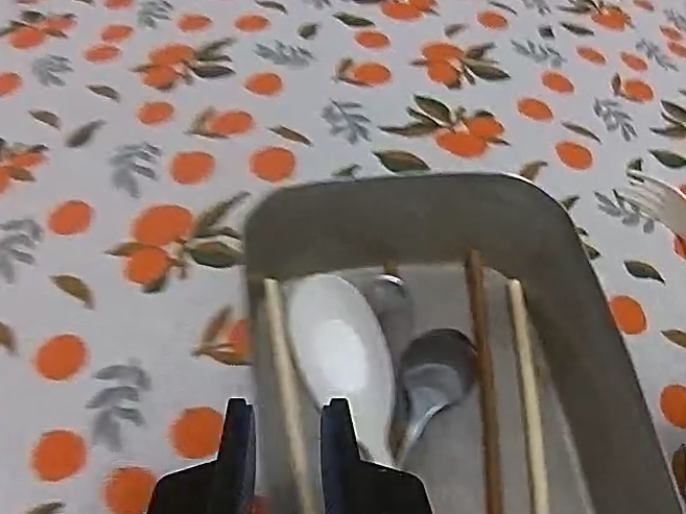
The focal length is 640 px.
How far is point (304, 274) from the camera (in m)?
0.265
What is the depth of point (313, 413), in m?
0.230
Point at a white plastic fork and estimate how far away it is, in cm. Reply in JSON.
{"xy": [658, 197], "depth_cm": 30.8}
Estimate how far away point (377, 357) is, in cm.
22.9
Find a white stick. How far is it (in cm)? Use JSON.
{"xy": [513, 287], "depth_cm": 26.4}
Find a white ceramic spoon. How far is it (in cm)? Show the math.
Location: (339, 348)
Edge pixels: (307, 386), (389, 356)
Size in the image = √((389 - 307)² + (386 - 356)²) = 87 px
True size ≈ 3.2 cm
Depth = focal length · true size / size in the image = 640 · 3.2 / 87 = 23.5 cm
